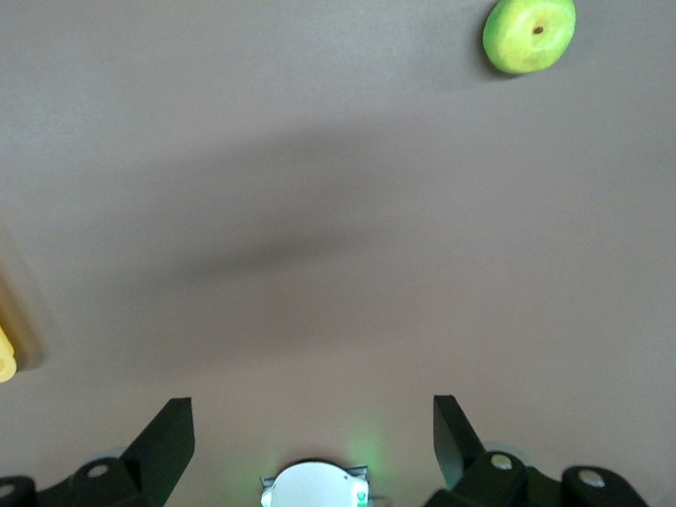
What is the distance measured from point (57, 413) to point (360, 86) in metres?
0.680

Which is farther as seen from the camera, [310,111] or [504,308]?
[504,308]

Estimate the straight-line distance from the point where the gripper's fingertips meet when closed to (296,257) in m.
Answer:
0.386

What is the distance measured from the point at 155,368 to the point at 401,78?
531 mm

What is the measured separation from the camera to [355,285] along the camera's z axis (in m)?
0.559

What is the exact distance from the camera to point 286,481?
669 millimetres

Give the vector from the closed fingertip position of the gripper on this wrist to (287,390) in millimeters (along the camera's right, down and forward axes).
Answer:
(-71, 149, 467)

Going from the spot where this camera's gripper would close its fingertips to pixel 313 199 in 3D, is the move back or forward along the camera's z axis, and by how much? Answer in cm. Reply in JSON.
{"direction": "forward", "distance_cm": 34.8}

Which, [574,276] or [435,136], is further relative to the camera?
[574,276]

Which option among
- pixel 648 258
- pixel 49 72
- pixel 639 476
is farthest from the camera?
pixel 639 476

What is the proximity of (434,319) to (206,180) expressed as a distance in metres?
0.360

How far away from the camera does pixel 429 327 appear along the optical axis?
0.587 meters

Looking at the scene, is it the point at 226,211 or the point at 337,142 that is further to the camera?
the point at 226,211

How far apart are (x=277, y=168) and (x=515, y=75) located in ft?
0.965

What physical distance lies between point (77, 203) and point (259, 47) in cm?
30.1

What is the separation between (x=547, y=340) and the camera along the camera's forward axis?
0.596 m

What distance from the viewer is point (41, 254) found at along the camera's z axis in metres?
0.541

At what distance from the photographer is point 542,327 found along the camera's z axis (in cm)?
58.7

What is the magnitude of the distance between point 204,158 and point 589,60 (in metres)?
0.455

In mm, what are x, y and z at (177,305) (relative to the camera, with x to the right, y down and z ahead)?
(-228, 71, 572)

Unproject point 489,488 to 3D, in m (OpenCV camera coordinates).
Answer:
(0.035, 0.054, 0.094)

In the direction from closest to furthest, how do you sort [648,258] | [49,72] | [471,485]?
1. [471,485]
2. [49,72]
3. [648,258]

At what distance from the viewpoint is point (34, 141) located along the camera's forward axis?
1.585 ft

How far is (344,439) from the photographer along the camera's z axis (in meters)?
0.672

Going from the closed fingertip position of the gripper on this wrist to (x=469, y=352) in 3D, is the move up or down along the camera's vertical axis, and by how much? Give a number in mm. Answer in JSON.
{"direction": "down", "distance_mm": 84}

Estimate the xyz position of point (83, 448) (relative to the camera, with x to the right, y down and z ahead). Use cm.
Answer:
(-43.1, 32.5, 68.1)

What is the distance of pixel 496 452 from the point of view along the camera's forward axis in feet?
0.357
